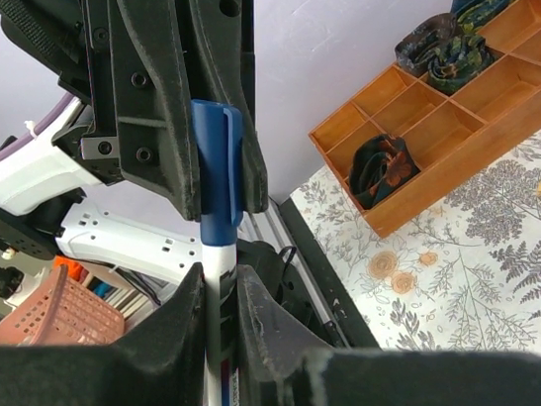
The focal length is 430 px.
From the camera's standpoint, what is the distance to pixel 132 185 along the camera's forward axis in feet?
2.391

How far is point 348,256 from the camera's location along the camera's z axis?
0.584m

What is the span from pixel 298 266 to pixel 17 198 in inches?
15.12

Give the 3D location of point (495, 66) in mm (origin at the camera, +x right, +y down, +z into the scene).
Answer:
(277, -168, 565)

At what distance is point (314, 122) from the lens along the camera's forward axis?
2.500 ft

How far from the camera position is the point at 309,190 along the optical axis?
73.6 centimetres

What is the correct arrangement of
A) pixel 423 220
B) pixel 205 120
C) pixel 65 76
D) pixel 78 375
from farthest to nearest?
1. pixel 423 220
2. pixel 65 76
3. pixel 205 120
4. pixel 78 375

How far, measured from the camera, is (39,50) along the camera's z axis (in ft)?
0.798

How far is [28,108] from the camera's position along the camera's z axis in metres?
0.625

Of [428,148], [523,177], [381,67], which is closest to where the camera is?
[523,177]

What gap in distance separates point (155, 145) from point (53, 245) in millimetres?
371

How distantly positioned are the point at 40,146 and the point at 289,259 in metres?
0.385

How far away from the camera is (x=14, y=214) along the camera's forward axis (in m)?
0.445

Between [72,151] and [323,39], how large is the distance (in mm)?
490

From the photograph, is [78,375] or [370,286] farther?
[370,286]

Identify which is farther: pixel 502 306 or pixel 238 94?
pixel 502 306

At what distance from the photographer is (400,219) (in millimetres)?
552

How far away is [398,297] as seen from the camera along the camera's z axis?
497mm

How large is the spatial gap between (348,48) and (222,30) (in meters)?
0.611

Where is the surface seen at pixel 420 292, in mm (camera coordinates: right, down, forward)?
(164, 99, 483)

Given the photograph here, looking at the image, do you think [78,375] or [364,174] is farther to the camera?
[364,174]

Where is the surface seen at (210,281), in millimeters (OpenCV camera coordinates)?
(-18, 23, 124)

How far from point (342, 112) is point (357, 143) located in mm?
89
